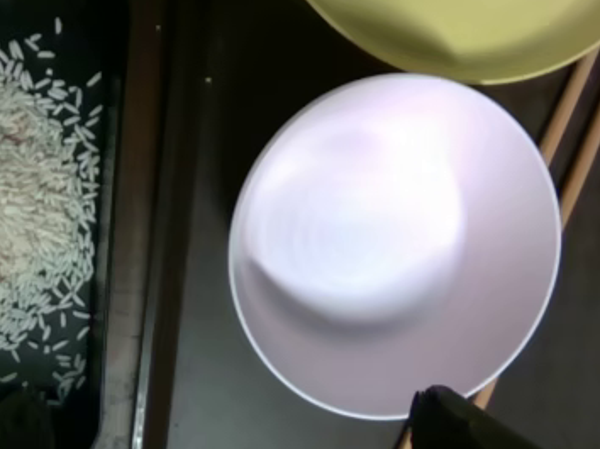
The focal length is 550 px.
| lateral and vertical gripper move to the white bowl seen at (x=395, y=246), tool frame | 7.2 centimetres to the right, 4.0 centimetres down |
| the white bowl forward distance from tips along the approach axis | 13.6 centimetres |
